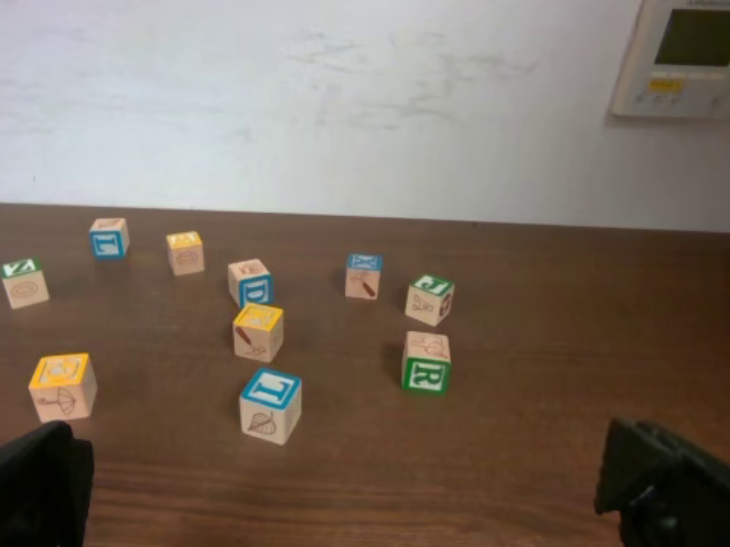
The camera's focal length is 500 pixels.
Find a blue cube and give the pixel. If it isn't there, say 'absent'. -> 269,403
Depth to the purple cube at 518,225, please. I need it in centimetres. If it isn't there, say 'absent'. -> absent
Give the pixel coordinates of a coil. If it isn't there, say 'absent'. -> absent
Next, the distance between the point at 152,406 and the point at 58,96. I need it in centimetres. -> 41.2 cm.
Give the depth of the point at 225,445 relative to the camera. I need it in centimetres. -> 30.0 cm.
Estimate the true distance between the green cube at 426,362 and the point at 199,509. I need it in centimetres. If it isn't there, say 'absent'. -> 17.1 cm.
